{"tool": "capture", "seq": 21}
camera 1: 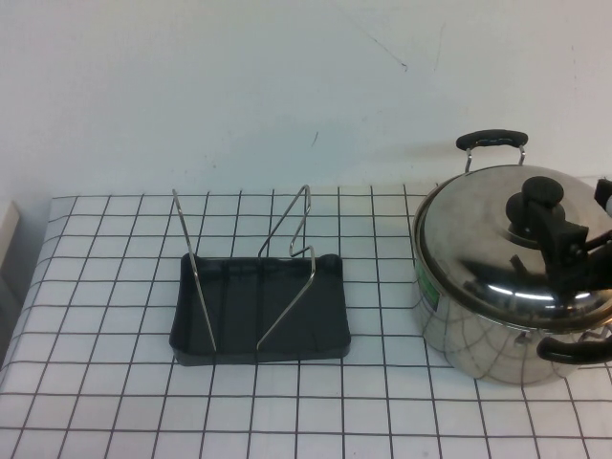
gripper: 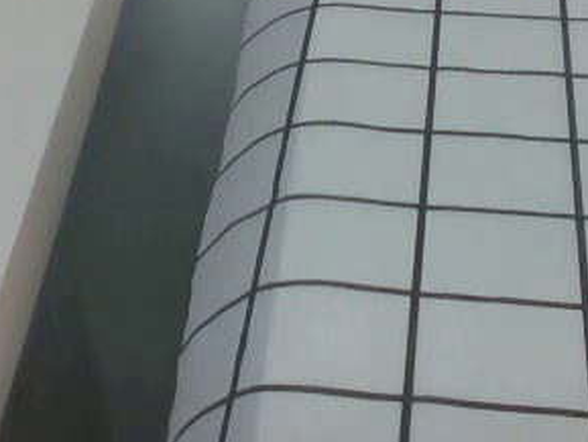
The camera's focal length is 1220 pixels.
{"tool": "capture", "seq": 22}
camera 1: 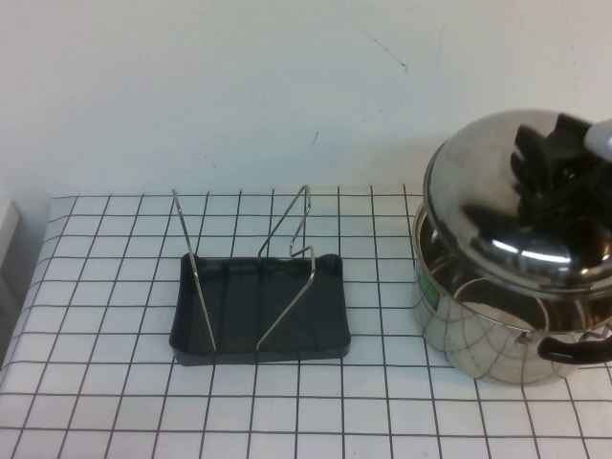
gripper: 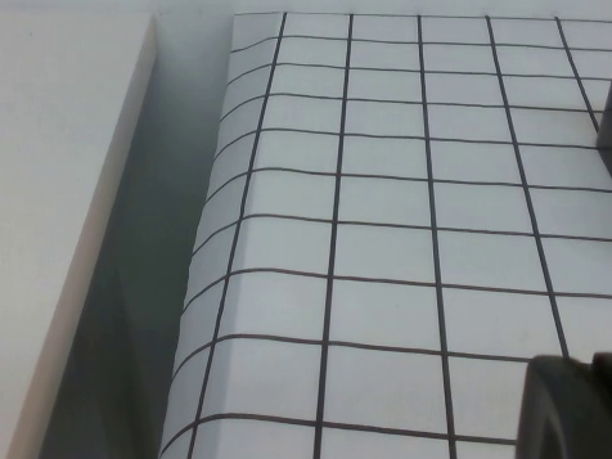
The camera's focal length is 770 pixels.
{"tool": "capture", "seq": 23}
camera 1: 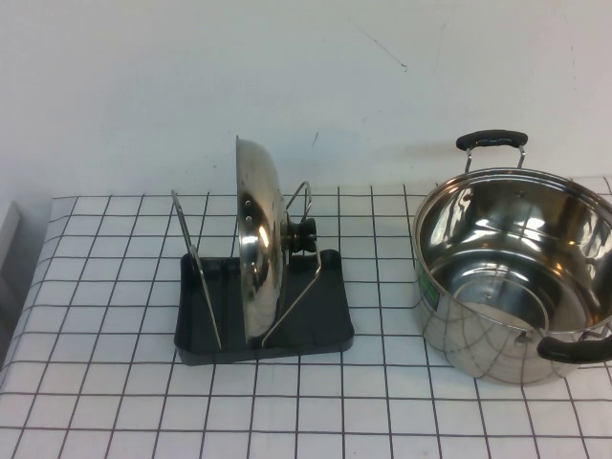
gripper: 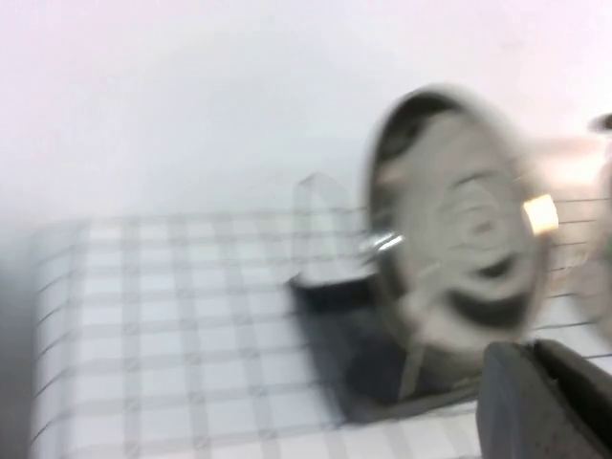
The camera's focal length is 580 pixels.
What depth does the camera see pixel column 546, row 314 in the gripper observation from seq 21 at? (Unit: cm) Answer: 33.2 centimetres.
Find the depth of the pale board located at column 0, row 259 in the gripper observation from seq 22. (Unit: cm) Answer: 35.3 centimetres.
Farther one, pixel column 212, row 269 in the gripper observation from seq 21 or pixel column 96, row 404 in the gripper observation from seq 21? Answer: Pixel column 96, row 404 in the gripper observation from seq 21.
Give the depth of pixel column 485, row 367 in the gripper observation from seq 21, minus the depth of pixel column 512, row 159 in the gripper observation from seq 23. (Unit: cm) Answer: -6.1 centimetres.
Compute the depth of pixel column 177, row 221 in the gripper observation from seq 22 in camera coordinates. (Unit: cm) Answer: 66.0 centimetres.
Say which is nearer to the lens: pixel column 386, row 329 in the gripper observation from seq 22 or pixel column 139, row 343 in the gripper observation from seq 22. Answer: Pixel column 386, row 329 in the gripper observation from seq 22.
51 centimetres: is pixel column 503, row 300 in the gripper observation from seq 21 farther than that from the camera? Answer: No.
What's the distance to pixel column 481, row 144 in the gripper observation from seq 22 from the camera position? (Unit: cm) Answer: 42.0 centimetres.
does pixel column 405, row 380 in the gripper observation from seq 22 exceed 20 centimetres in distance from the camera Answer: Yes.
